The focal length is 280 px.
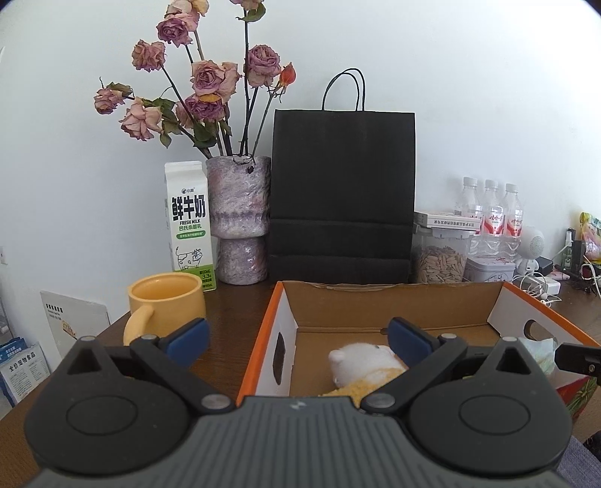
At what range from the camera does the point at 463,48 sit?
460 millimetres

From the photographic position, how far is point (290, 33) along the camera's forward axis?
49.9 centimetres

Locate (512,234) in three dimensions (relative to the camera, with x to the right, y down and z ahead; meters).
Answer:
(0.485, -0.038, 0.503)

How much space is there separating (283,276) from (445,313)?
0.949ft

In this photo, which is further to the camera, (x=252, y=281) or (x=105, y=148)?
(x=105, y=148)

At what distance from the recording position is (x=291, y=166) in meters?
0.470

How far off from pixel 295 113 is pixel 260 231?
0.221 meters

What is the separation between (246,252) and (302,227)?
115mm

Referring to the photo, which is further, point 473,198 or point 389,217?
point 473,198

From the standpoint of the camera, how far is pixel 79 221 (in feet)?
2.150

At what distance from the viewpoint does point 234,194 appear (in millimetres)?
470

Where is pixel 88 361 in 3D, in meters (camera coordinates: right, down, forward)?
(-0.071, 0.038, 0.070)

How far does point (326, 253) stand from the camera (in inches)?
19.44

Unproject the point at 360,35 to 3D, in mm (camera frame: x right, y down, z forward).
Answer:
(140, -489, 485)

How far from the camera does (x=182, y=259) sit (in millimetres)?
453

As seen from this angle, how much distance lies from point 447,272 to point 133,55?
0.706 metres

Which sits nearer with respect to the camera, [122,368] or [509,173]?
[122,368]

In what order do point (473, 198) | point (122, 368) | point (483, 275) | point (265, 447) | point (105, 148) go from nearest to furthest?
point (265, 447)
point (122, 368)
point (483, 275)
point (473, 198)
point (105, 148)

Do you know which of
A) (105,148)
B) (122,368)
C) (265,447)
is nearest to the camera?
(265,447)

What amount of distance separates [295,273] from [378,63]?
0.487m

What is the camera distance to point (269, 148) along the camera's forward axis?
557 millimetres

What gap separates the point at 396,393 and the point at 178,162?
0.492 m

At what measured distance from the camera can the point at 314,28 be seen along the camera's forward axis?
49.1cm
